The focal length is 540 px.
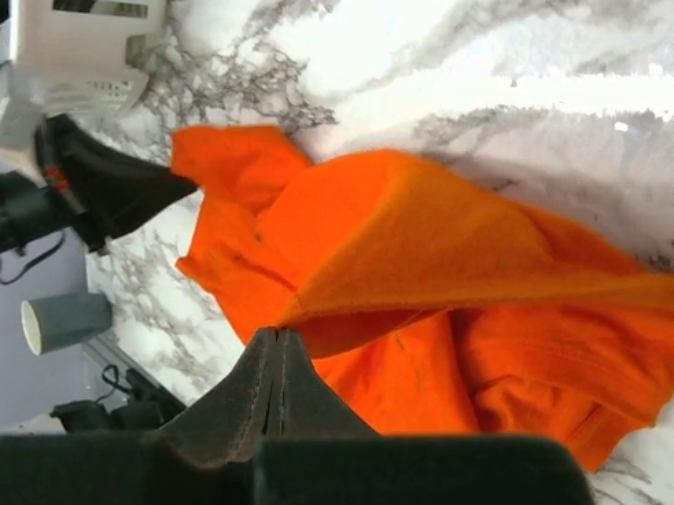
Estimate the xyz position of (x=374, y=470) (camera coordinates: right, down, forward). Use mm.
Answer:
(2, 13, 33)

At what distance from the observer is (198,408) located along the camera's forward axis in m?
0.089

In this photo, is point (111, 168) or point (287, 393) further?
point (111, 168)

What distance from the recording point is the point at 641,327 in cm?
28.1

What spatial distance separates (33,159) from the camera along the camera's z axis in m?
0.362

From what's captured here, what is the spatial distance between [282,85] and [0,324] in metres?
0.663

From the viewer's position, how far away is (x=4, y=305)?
81.8cm

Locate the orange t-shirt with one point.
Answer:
[435, 280]

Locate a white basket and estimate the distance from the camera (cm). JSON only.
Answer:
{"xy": [65, 6], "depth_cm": 47.1}

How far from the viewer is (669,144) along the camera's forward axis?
10.70 inches

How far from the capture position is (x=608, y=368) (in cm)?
29.0

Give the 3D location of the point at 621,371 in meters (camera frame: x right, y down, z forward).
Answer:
(0.148, 0.062, 0.287)

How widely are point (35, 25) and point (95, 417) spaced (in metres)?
0.457

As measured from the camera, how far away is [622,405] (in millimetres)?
286

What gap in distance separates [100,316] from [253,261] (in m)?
0.423

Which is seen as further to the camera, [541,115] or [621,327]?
[541,115]

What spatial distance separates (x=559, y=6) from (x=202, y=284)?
38.0 cm

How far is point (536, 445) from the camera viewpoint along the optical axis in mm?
35

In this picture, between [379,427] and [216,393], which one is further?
[379,427]
